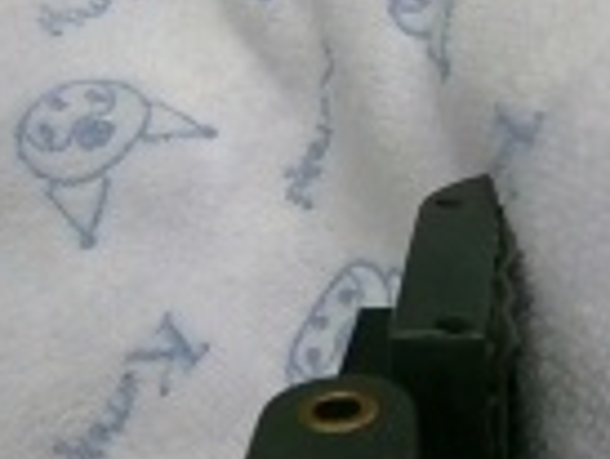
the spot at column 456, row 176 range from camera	11 cm
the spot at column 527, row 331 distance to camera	9 cm
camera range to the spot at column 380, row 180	12 cm
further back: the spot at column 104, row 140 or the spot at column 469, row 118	The spot at column 104, row 140
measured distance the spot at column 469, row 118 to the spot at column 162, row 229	5 cm
